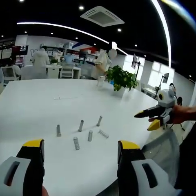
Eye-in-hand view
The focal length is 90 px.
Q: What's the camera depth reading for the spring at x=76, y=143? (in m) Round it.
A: 0.3 m, roughly.
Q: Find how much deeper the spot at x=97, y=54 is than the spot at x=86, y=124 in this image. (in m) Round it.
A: Around 5.4 m, I think.
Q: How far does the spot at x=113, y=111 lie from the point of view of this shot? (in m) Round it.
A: The spot at x=113, y=111 sits about 0.6 m away.
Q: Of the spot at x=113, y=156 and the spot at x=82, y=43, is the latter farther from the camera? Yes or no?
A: Yes.
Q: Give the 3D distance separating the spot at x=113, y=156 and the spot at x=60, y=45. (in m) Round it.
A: Approximately 6.0 m.
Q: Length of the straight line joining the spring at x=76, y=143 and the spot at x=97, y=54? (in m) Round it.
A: That's roughly 6.5 m.
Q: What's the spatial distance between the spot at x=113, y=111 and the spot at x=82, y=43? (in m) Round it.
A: That's roughly 6.3 m.
